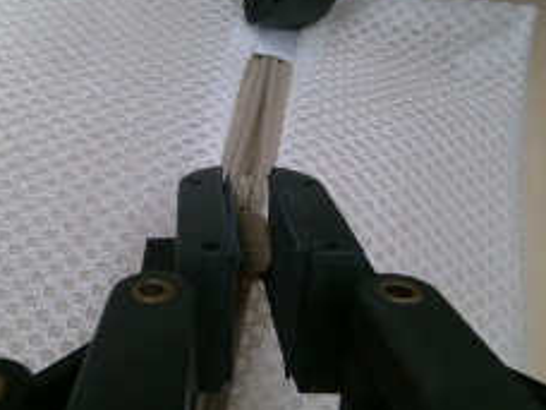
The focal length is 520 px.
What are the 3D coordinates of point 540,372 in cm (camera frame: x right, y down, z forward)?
(7.0, 4.5, 14.6)

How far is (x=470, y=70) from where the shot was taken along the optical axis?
0.18 meters

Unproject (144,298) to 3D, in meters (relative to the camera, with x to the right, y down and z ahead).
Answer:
(-0.018, 0.013, 0.072)

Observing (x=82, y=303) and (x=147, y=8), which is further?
(x=147, y=8)

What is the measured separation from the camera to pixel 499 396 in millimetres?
58

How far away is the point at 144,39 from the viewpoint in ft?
0.51

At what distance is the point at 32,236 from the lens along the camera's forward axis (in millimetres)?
123

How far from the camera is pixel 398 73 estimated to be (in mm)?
174

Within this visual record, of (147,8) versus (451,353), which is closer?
(451,353)

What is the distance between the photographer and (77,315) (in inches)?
4.67

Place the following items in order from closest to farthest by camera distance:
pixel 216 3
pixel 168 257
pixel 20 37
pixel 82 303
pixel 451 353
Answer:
1. pixel 451 353
2. pixel 168 257
3. pixel 82 303
4. pixel 20 37
5. pixel 216 3

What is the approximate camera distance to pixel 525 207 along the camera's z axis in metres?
0.17

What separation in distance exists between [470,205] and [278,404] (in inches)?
3.25

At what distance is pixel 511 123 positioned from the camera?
177mm

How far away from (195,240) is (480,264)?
0.10 metres

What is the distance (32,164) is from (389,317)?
0.336 feet

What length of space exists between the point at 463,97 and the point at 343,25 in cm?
4.5
